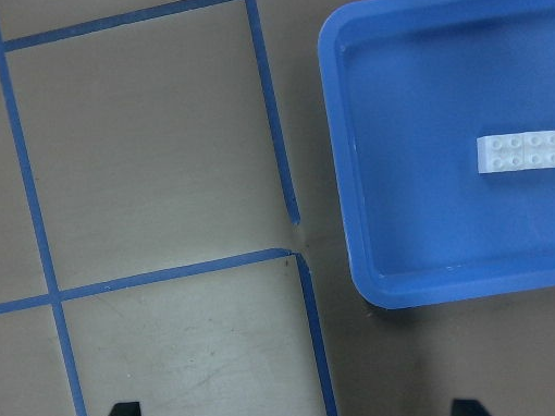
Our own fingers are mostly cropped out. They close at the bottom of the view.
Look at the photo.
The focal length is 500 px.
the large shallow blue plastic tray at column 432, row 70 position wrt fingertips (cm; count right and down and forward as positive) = [+14.3, -16.5, +31.2]
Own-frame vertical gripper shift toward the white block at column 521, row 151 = up
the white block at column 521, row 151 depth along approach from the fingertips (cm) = 28.7
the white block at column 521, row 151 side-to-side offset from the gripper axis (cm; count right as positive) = +21.5
